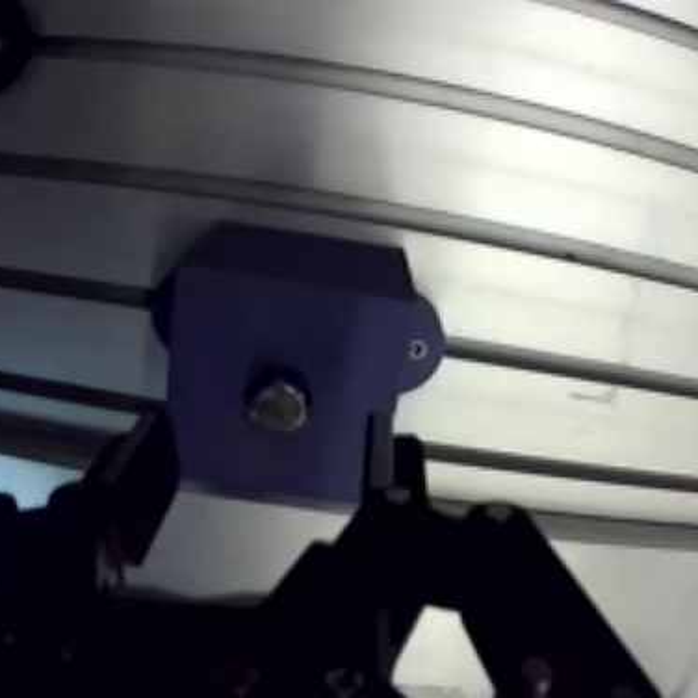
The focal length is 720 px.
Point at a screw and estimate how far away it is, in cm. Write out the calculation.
Pixel: (279, 401)
Edge pixels: (253, 399), (305, 412)
Size in pixels = √((305 - 253)² + (412 - 399)²) = 54 px
Physical size ≈ 1.6 cm
Depth = focal length · physical size / size in pixels = 720 · 1.6 / 54 = 21.3 cm
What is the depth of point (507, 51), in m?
0.248
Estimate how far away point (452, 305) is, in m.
0.286
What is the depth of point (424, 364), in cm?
28.0
